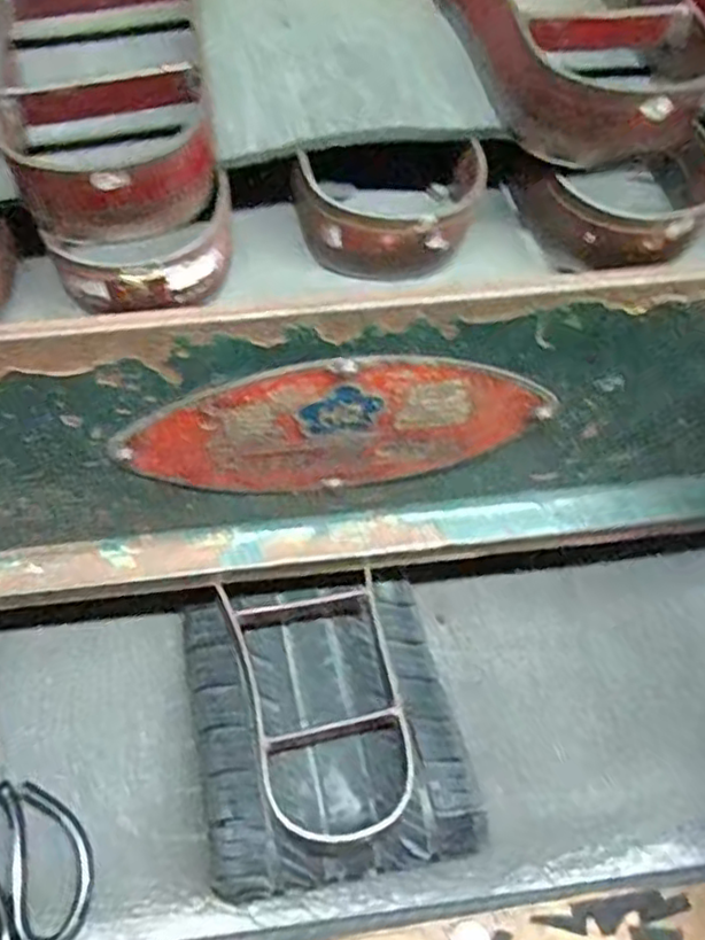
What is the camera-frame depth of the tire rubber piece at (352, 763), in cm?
49.8
